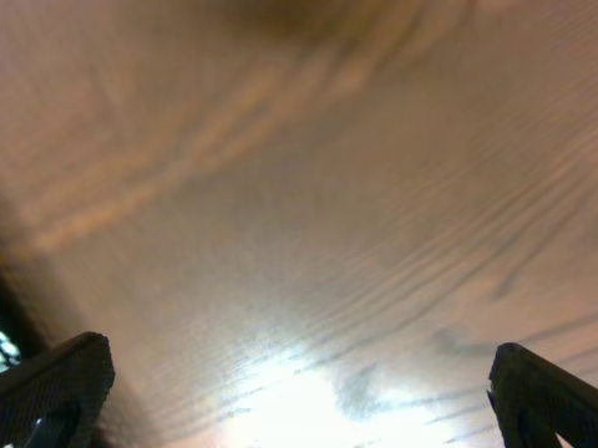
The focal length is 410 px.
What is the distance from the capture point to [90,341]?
0.091 meters

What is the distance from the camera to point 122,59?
28.3 cm

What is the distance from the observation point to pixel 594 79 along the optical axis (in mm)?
269

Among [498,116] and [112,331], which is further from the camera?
[112,331]

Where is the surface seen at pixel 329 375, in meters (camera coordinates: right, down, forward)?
(0.022, 0.110, 0.295)

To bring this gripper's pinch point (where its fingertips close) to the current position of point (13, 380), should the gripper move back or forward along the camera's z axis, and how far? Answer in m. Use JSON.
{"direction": "back", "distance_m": 0.024}

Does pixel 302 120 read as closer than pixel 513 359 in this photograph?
No

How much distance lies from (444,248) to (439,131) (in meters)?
0.081

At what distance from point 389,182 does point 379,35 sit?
10.0cm

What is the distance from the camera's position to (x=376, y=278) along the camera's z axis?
287 mm

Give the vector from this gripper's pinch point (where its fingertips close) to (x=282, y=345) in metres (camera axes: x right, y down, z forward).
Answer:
(-0.012, 0.054, 0.200)

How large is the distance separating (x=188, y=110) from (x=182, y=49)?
0.042 metres

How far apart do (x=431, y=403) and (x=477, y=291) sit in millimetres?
88

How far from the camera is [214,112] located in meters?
0.284

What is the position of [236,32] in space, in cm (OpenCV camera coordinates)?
(-4.4, -13.3, 27.8)

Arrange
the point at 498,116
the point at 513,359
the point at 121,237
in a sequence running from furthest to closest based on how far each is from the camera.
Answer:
the point at 121,237
the point at 498,116
the point at 513,359

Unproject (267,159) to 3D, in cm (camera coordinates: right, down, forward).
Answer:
(-2.2, -4.5, 28.4)

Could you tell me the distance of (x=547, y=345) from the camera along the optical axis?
0.285 m

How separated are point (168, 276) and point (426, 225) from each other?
0.188 meters

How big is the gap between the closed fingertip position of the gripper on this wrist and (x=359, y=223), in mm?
198

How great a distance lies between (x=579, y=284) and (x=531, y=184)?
0.078 m

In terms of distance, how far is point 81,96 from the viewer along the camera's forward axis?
0.287 meters

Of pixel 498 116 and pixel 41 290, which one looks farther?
pixel 41 290

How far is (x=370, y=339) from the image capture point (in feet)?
0.956

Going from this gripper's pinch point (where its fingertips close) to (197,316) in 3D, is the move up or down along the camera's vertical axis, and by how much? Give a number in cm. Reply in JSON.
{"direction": "down", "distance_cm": 3.4}

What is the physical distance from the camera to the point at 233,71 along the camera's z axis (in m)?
0.281

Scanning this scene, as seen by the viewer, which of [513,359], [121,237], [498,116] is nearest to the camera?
[513,359]
